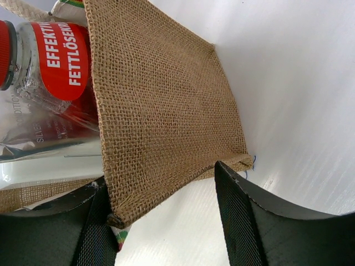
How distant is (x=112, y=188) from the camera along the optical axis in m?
0.099

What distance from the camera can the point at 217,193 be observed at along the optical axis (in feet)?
0.448

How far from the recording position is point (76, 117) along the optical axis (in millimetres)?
119

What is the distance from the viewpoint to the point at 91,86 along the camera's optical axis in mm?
114

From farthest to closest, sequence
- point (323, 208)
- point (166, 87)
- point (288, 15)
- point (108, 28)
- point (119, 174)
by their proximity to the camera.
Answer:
point (288, 15)
point (323, 208)
point (166, 87)
point (108, 28)
point (119, 174)

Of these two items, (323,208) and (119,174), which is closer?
(119,174)

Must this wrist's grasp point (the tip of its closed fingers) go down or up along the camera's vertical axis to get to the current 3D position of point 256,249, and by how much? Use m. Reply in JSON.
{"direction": "down", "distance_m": 0.019}

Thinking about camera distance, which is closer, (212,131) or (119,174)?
(119,174)

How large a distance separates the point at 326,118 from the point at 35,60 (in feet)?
0.658

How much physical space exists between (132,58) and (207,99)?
75 millimetres

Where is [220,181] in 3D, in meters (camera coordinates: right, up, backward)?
(0.025, -0.027, -0.126)

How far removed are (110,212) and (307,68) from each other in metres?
0.188

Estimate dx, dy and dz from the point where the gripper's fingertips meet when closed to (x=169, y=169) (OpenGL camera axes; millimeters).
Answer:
(-1, 0, 23)

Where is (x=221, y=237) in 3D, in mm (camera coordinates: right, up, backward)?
(45, -104, -220)

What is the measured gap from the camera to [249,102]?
20.9 centimetres

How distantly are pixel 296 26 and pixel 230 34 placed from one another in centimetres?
6.2

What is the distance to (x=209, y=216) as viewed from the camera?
0.749 ft

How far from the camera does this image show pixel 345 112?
16.6cm

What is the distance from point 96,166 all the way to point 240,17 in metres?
0.197

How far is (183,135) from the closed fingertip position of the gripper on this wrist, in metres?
0.021

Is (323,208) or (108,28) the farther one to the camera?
(323,208)

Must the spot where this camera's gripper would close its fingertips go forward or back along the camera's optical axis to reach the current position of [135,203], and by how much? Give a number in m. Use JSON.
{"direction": "back", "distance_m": 0.050}

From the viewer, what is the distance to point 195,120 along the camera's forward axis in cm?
16.0

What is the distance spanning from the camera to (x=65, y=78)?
107mm

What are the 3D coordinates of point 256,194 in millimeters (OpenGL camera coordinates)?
(33, -25, -89)

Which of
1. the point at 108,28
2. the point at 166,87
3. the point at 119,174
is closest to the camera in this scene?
the point at 119,174

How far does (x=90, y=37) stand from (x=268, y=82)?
0.156 m
